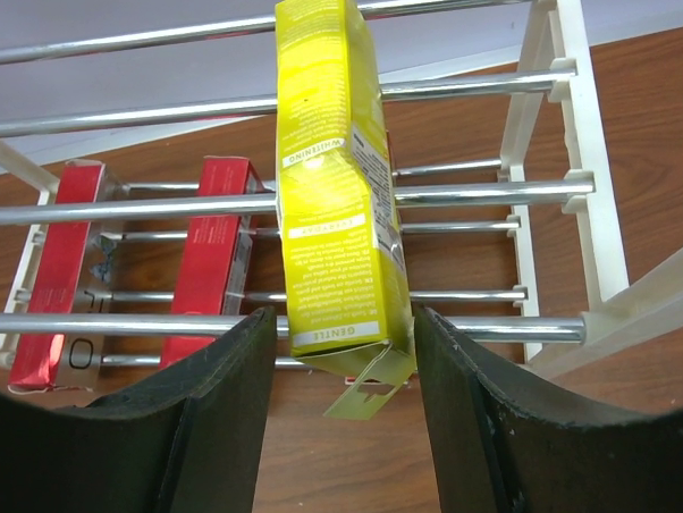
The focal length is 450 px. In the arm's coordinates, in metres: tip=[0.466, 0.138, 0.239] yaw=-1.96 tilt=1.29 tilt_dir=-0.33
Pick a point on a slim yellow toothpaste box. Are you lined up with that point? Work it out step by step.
Slim yellow toothpaste box: pixel (347, 295)
Where the gripper would land, going straight down: (344, 317)
Offset right in the image ≈ 0.004 m
Offset up in the image ≈ 0.002 m
Image right, in the arm's axes = (cos(yaw), sin(yaw)) = (cos(-1.96), sin(-1.96)) = (-0.379, -0.925)
Image up, in the arm's axes = (-sin(yaw), cos(yaw)) = (0.925, -0.379)
Move = offset right × image right + offset up × image up = 0.004 × (-0.379, -0.925) + 0.002 × (0.925, -0.379) = (0.000, -0.004) m
Goal = tip + move = (0.466, 0.138) + (0.000, -0.004) = (0.466, 0.134) m
Length of the move = √(0.000² + (-0.004)²) = 0.004 m
Lined up (within 0.02 m)? 0.004 < 0.02, so yes
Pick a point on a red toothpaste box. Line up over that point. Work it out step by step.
Red toothpaste box: pixel (217, 253)
Where the gripper would land, going straight down: (344, 317)
Offset right in the image ≈ -0.127 m
Offset up in the image ≈ 0.095 m
Image right, in the arm's axes = (cos(yaw), sin(yaw)) = (cos(-1.96), sin(-1.96)) = (-0.379, -0.925)
Image up, in the arm's axes = (-sin(yaw), cos(yaw)) = (0.925, -0.379)
Move = offset right × image right + offset up × image up = -0.127 × (-0.379, -0.925) + 0.095 × (0.925, -0.379) = (0.136, 0.081) m
Goal = tip + move = (0.466, 0.138) + (0.136, 0.081) = (0.602, 0.219) m
Length of the move = √(0.136² + 0.081²) = 0.158 m
Lined up before moving (within 0.02 m)? 0.158 ≥ 0.02, so no
